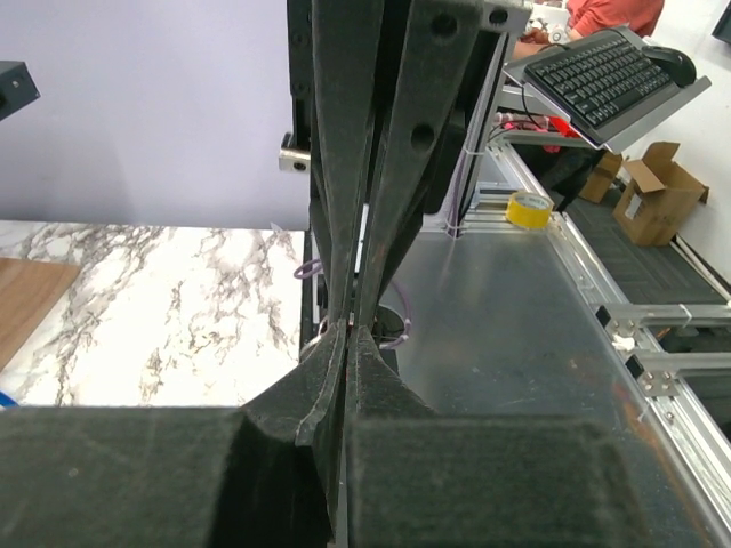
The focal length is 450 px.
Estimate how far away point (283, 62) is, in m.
0.72
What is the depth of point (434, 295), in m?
0.81
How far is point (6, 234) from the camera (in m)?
0.80
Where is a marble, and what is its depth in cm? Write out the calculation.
Pixel: (176, 316)
Opposite edges: (48, 314), (298, 322)
Apparent size = √((298 − 48)² + (322 − 314)²) = 250 px
Actual size ≈ 38.2 cm
Distance from the camera = focal length × actual size / apparent size = 450 × 38.2 / 250 = 68.8 cm
